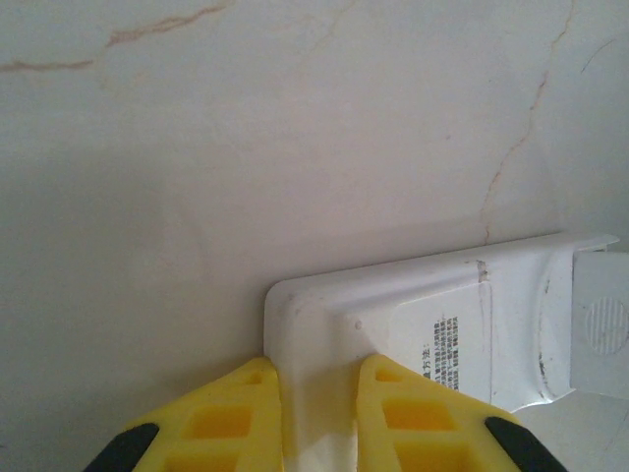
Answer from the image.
how much further does the gripper need to advance to be level with the remote control near (442, 315)
Measure in centimeters.
=> 1.4 centimetres
From the wrist camera, does the remote control near (442, 315) show up left or right of the gripper?
Options: right | left
=> right
